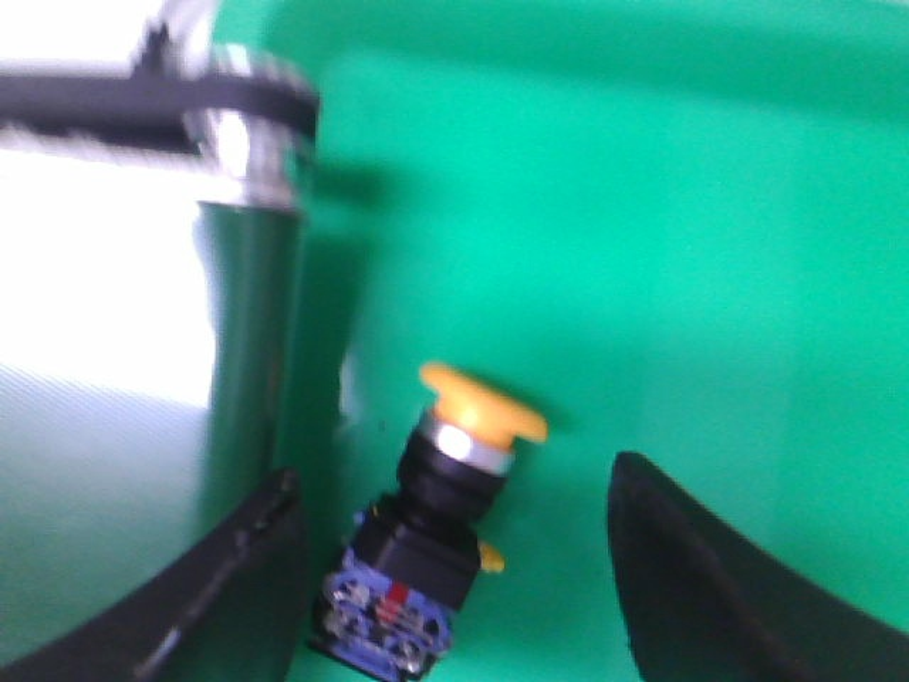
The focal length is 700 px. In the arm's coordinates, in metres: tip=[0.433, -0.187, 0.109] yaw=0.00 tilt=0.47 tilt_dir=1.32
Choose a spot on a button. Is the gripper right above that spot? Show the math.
Button: pixel (433, 533)
Going straight down, the gripper lands at: (436, 471)
Offset right in the picture: about 0.000 m
Offset up in the picture: about -0.016 m
Picture right, in the arm's axes = (cos(yaw), sin(yaw)) = (cos(0.00), sin(0.00)) = (1.000, 0.000)
Picture up, in the arm's axes = (-sin(yaw), cos(yaw)) = (0.000, 1.000)
Move = offset right * picture right + offset up * picture up = 0.000 * (1.000, 0.000) + (-0.016) * (0.000, 1.000) = (0.000, -0.016) m
Target = tip + move = (0.433, -0.187) + (0.000, -0.016) = (0.433, -0.203) m
Distance to move = sqrt(0.000^2 + (-0.016)^2) = 0.016 m
Lined up (within 0.02 m)? 0.016 < 0.02, so yes
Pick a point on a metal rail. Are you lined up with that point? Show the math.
Metal rail: pixel (253, 154)
Going straight down, the gripper lands at: (436, 471)
Offset right in the picture: about -0.039 m
Offset up in the picture: about 0.071 m
Picture right, in the arm's axes = (cos(yaw), sin(yaw)) = (cos(0.00), sin(0.00)) = (1.000, 0.000)
Picture up, in the arm's axes = (-sin(yaw), cos(yaw)) = (0.000, 1.000)
Move = offset right * picture right + offset up * picture up = -0.039 * (1.000, 0.000) + 0.071 * (0.000, 1.000) = (-0.039, 0.071) m
Target = tip + move = (0.433, -0.187) + (-0.039, 0.071) = (0.394, -0.116) m
Distance to move = sqrt((-0.039)^2 + 0.071^2) = 0.081 m
Lined up (within 0.02 m)? 0.081 >= 0.02, so no
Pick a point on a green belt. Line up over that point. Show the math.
Green belt: pixel (639, 213)
Going straight down, the gripper lands at: (436, 471)
Offset right in the picture: about 0.069 m
Offset up in the picture: about 0.074 m
Picture right, in the arm's axes = (cos(yaw), sin(yaw)) = (cos(0.00), sin(0.00)) = (1.000, 0.000)
Picture up, in the arm's axes = (-sin(yaw), cos(yaw)) = (0.000, 1.000)
Move = offset right * picture right + offset up * picture up = 0.069 * (1.000, 0.000) + 0.074 * (0.000, 1.000) = (0.069, 0.074) m
Target = tip + move = (0.433, -0.187) + (0.069, 0.074) = (0.502, -0.113) m
Distance to move = sqrt(0.069^2 + 0.074^2) = 0.101 m
Lined up before the move (within 0.02 m)? 0.101 >= 0.02, so no
